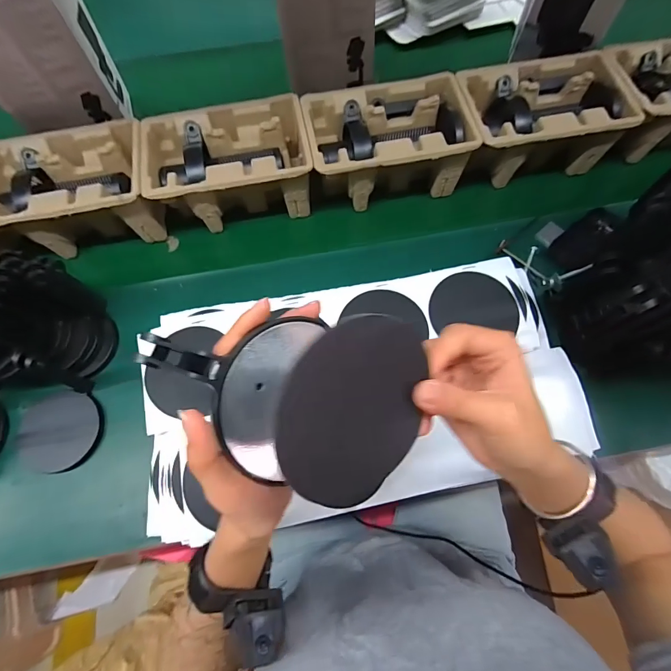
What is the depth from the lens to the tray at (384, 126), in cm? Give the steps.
Edge pixels: (313, 160), (478, 130)
Actual size across the line of sight ≈ 25.3 cm
Size in the image = √((478 − 313)² + (160 − 130)²) = 168 px
Focal length ≈ 370 px
Depth = focal length × actual size ÷ size in the image = 370 × 25.3 ÷ 168 = 55.7 cm
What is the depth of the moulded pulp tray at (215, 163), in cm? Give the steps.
Edge pixels: (139, 163), (312, 163)
Actual size across the line of sight ≈ 25.5 cm
Size in the image = 312 − 139 = 173 px
Depth = focal length × actual size ÷ size in the image = 370 × 25.5 ÷ 173 = 54.5 cm
